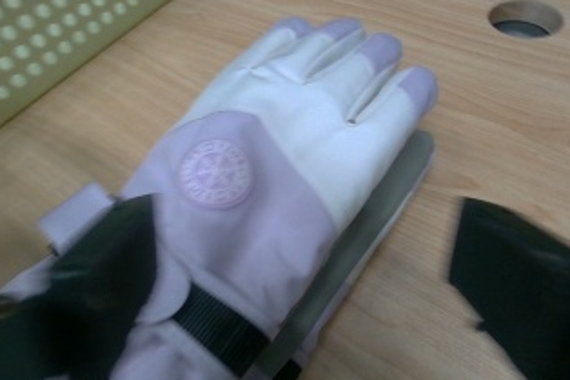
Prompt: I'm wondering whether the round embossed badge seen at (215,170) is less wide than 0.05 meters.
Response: Yes

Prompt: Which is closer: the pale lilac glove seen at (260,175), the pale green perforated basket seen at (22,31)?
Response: pale lilac glove

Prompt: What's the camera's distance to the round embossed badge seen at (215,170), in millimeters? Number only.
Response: 150

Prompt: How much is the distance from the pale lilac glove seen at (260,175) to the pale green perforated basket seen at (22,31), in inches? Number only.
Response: 9.3

